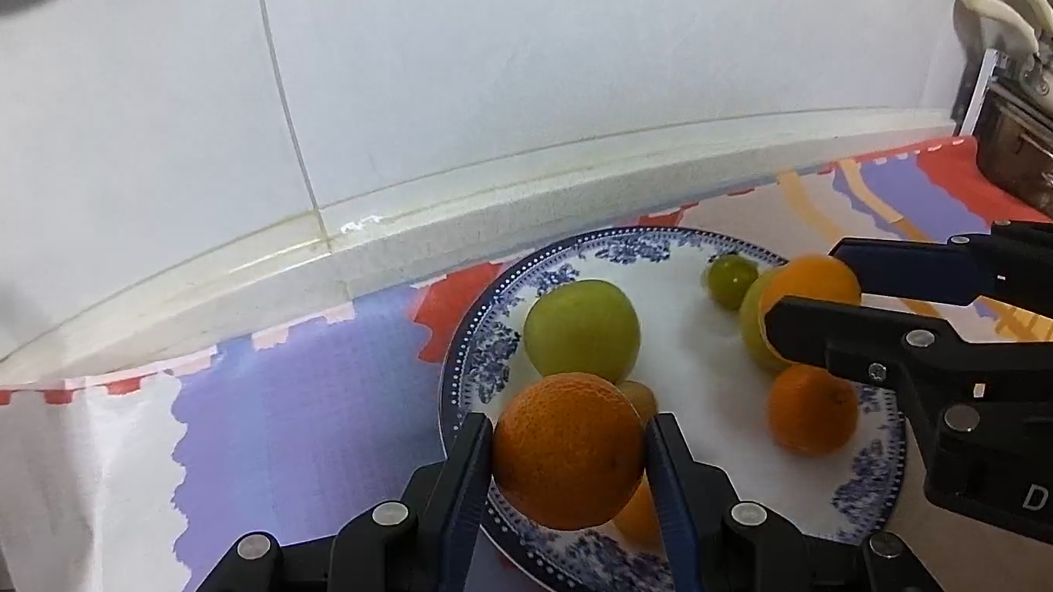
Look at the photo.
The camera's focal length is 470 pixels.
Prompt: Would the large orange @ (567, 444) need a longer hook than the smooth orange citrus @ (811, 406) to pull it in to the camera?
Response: no

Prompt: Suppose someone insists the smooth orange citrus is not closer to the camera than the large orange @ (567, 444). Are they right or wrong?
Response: right

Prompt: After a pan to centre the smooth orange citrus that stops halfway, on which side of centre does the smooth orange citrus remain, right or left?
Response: right

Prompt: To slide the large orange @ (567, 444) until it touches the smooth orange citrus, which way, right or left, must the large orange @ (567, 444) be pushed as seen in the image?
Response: right

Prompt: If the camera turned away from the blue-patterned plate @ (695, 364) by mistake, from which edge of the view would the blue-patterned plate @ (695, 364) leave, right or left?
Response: right

